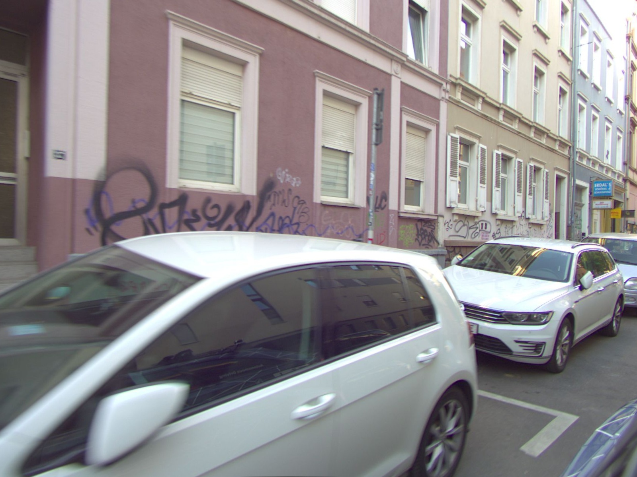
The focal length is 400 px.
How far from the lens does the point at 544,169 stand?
49.4ft

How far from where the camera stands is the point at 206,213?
5514 millimetres

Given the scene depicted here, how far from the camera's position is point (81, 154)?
437 cm

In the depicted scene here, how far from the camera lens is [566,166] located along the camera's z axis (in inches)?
645

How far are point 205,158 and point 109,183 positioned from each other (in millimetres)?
1537

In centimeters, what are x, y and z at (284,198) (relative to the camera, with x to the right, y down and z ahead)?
(-57, -64, 657)

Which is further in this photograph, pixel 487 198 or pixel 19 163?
pixel 487 198

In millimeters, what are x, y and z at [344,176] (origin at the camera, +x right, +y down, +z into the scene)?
(504, -1192, 7919)

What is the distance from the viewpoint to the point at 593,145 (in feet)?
63.4

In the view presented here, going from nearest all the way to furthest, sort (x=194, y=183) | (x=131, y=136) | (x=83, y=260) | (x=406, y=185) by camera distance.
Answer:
(x=83, y=260)
(x=131, y=136)
(x=194, y=183)
(x=406, y=185)

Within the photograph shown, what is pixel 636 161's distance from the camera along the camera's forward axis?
26235 mm

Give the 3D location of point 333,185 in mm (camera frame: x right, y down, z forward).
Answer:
(289, -993, 7731)

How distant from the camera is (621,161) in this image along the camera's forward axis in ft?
78.6

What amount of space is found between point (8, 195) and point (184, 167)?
230cm

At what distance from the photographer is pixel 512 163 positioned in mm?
13240

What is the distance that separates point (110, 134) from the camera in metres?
4.58

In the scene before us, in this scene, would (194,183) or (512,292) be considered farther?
(194,183)

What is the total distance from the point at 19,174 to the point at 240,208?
300 centimetres

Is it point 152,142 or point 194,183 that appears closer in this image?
point 152,142

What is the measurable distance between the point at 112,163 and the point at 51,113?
0.79 metres

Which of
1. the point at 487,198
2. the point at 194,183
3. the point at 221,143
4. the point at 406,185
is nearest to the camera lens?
the point at 194,183

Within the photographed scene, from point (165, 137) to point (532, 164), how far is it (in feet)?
42.2

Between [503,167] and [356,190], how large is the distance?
7.95 metres
